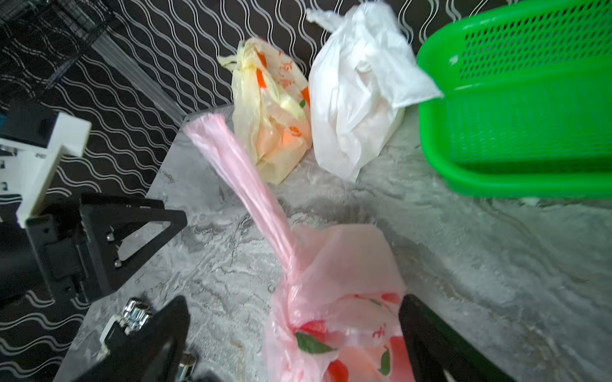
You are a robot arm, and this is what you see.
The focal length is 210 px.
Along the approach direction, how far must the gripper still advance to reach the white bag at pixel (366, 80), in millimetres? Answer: 274
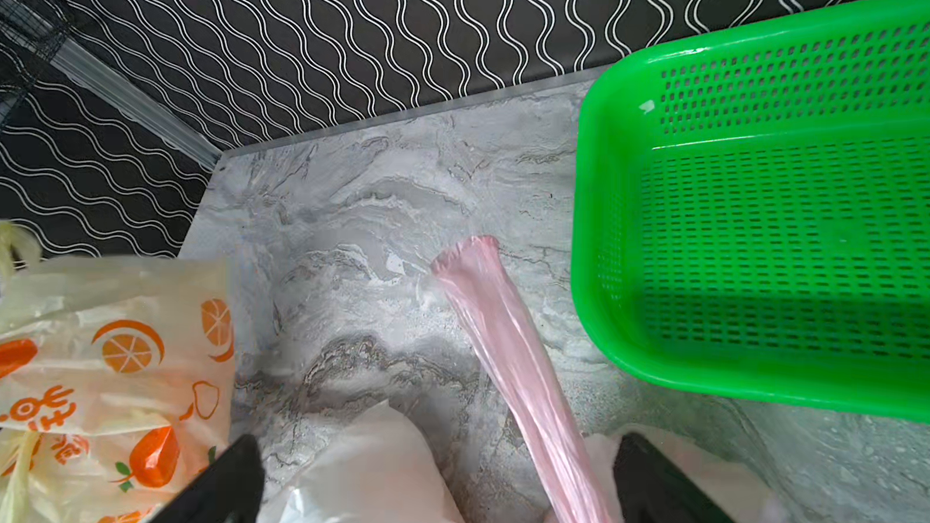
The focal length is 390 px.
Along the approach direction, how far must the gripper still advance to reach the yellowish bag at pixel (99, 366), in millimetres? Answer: 148
